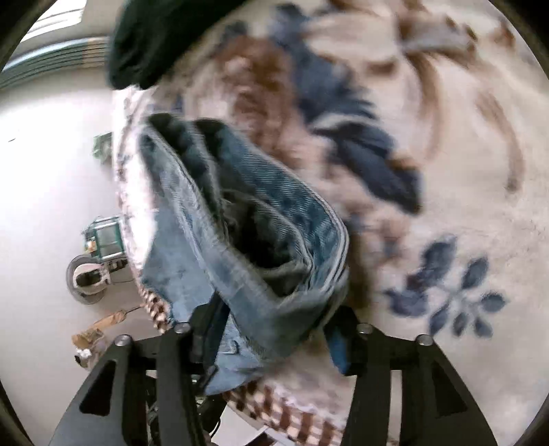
the depth at the spot at pixel (431, 205)?
[1] 8.3 cm
[2] 16.6 cm
[1] 8.3 cm
How far back from the lens is the spot at pixel (251, 293)?
[1] 1.9 cm
[2] 8.4 cm
[3] 17.9 cm
[4] 4.0 cm
[2] 8.4 cm
Is the spot at pixel (240, 222) out past 6 cm from the camera?
[1] Yes
[2] No
[1] Yes
Does the gap between the lens and the spot at pixel (324, 218) exceed 7 cm?
[1] No
[2] Yes
[2] Yes
What distance is the spot at pixel (118, 167) from the camera at?
[1] 63.7 cm
[2] 39.0 cm
[3] 170.3 cm
[4] 104.2 cm
[1] 63.7 cm
